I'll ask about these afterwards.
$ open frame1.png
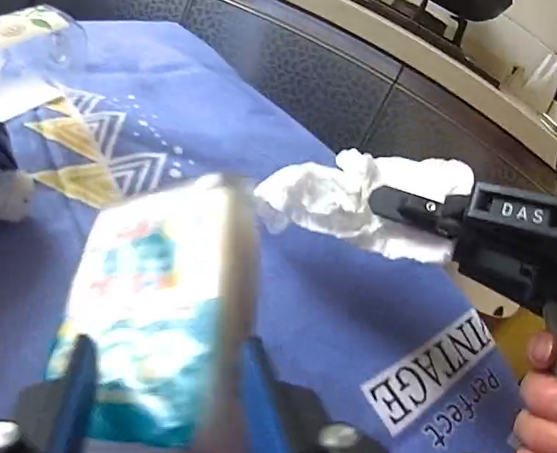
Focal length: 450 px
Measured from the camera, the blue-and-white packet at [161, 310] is 13.0 cm away.
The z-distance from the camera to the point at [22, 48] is 22.7 cm.
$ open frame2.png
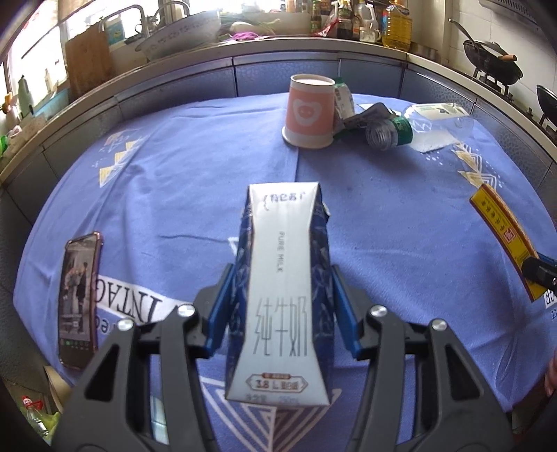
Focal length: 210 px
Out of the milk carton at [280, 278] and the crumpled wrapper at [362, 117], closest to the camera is the milk carton.
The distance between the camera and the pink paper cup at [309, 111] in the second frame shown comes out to 22.7 cm.
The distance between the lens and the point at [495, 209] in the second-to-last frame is 19.7 cm.
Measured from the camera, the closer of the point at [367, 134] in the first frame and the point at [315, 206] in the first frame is the point at [315, 206] in the first frame.
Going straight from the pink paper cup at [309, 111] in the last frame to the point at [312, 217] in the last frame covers 17.0 cm.
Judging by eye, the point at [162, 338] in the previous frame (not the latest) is 12.4 cm from the camera.
